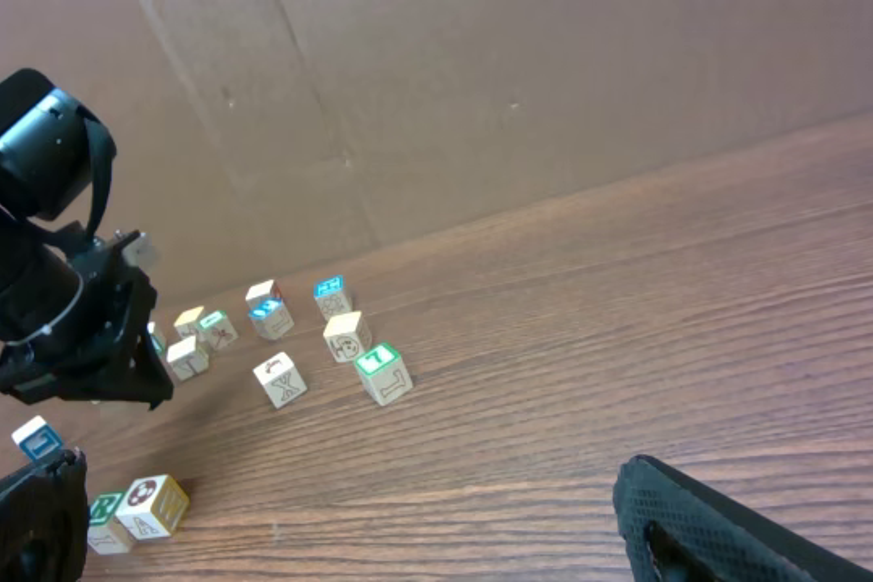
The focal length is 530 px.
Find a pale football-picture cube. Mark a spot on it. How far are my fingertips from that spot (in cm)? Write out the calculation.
Where the fingertips would meet: pixel (366, 481), depth: about 9.5 cm
Pale football-picture cube: pixel (154, 503), depth: about 35.0 cm
Ahead = object depth - fingertip depth = 35.0 - 9.5 = 25.5 cm
Right of the fingertips: about -14.3 cm
Down from the fingertips: about 10.9 cm
Straight-line distance = sqrt(ahead^2 + right^2 + down^2) = sqrt(25.5^2 + (-14.3)^2 + 10.9^2) = 31.2 cm
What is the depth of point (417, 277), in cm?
54.6
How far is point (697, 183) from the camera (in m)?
0.495
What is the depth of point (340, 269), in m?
0.640
